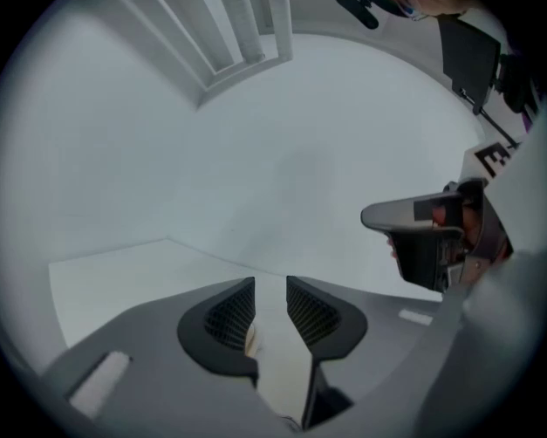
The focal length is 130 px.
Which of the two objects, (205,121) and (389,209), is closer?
(389,209)

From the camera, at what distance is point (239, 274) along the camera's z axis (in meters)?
0.551

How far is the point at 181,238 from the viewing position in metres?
0.650

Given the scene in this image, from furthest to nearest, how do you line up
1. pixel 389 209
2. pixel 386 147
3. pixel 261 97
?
pixel 261 97 > pixel 386 147 > pixel 389 209

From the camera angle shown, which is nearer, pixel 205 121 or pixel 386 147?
pixel 386 147

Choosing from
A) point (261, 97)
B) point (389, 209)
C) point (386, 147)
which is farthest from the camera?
point (261, 97)

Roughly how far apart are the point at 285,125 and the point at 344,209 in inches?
19.28

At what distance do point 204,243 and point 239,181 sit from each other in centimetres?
36.5

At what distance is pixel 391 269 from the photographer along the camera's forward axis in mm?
491

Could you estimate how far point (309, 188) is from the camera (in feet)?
1.809

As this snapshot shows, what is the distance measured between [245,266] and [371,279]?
608mm

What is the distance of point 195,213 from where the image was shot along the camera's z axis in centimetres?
63.8

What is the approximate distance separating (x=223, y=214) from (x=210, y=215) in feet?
0.249

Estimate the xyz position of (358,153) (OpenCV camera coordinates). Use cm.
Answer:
(39.2, -30.5, 50.8)

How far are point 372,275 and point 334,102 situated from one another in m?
0.894

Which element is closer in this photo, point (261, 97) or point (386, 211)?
point (386, 211)

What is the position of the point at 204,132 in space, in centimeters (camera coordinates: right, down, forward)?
(-40.2, -50.3, 63.0)

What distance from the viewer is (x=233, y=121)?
60.5cm

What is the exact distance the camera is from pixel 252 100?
1.930 feet

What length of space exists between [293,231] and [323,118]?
0.577m

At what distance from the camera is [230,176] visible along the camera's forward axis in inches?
23.86

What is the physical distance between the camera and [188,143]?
25.36 inches

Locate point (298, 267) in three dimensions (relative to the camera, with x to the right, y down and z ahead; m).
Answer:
(0.113, 0.219, 0.568)
